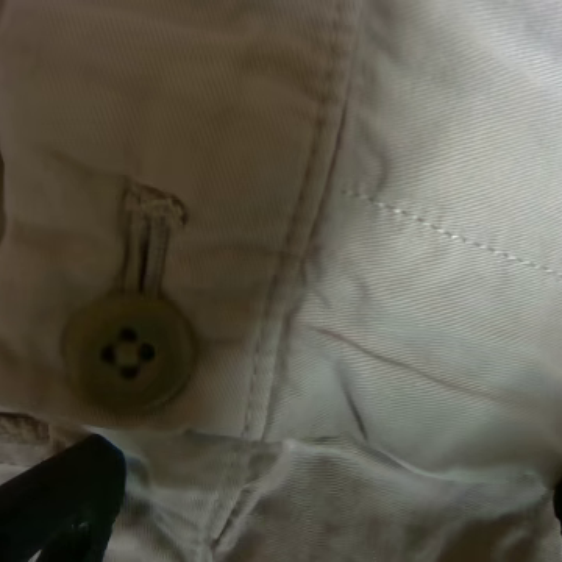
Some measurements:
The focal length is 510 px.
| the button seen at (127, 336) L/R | left |
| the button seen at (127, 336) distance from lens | 9 cm |
